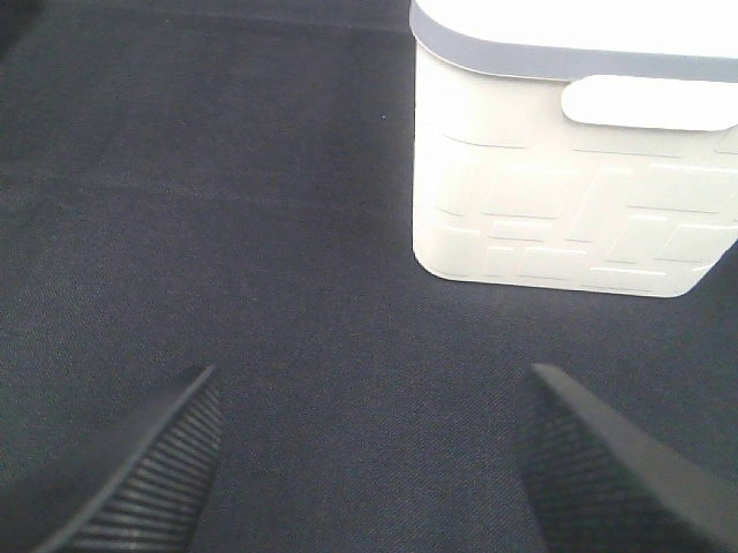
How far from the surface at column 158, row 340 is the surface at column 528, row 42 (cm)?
roughly 30.7 centimeters

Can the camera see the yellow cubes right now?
no

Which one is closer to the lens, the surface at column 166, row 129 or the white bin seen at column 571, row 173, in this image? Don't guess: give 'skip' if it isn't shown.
The white bin seen at column 571, row 173 is the nearer one.

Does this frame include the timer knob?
no

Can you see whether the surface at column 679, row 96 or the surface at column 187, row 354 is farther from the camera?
the surface at column 187, row 354

